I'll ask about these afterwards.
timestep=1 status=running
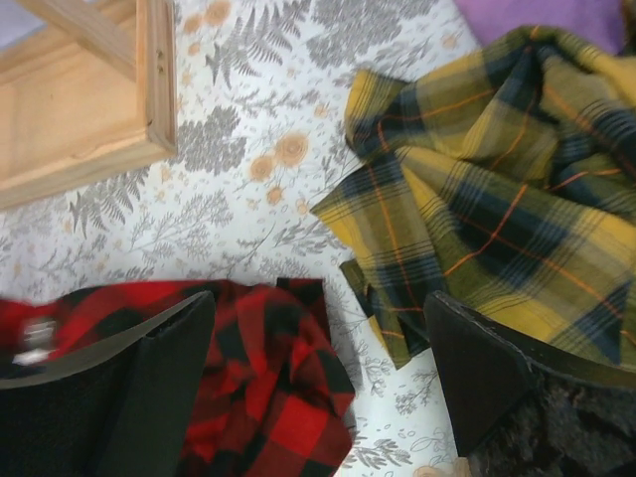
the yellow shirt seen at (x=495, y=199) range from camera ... 27 centimeters
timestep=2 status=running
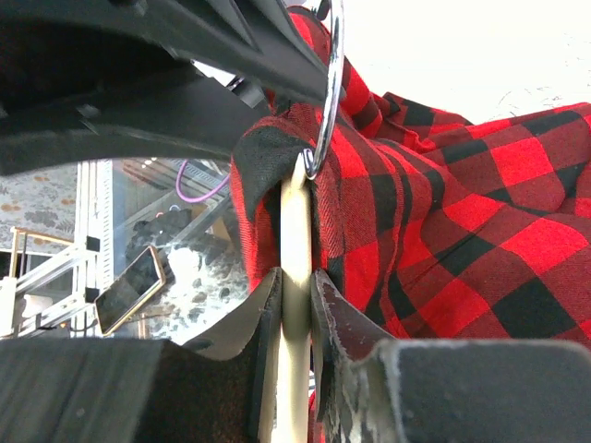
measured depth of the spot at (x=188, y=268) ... 58 centimeters
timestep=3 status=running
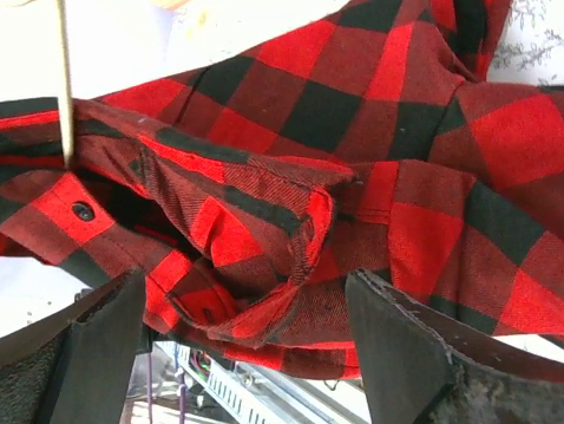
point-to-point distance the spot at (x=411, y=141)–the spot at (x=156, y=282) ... 16 centimeters
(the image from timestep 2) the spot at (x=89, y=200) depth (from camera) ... 78 centimeters
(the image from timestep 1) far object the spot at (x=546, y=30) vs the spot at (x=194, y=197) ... The spot at (x=194, y=197)
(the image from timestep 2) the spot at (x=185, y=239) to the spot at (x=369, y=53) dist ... 41 centimeters
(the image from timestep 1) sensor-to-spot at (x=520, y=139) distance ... 28 centimeters
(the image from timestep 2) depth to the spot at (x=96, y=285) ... 68 centimeters
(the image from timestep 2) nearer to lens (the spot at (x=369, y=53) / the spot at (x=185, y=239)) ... The spot at (x=369, y=53)
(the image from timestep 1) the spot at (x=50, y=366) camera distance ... 7 centimeters
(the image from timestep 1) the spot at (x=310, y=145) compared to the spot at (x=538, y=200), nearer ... The spot at (x=538, y=200)
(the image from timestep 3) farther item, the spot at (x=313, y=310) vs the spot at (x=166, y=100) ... The spot at (x=166, y=100)
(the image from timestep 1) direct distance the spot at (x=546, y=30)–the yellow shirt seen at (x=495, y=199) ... 11 centimeters
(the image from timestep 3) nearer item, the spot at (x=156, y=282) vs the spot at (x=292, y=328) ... The spot at (x=292, y=328)
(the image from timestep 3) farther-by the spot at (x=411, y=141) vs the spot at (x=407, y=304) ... 15 centimeters
